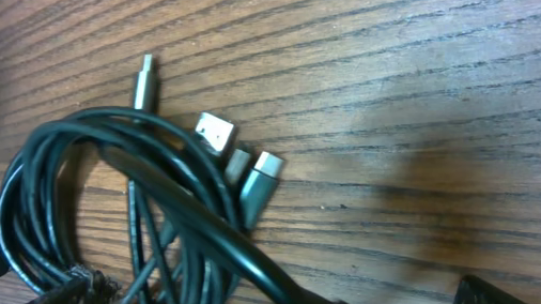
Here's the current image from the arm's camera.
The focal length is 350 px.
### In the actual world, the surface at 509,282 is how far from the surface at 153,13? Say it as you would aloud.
Sixteen centimetres

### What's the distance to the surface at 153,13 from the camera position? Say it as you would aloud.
Fifteen centimetres

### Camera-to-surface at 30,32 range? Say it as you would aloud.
Eighteen centimetres

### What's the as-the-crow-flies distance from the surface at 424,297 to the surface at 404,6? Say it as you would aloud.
Nine centimetres

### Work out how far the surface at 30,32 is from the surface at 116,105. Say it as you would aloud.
Seven centimetres

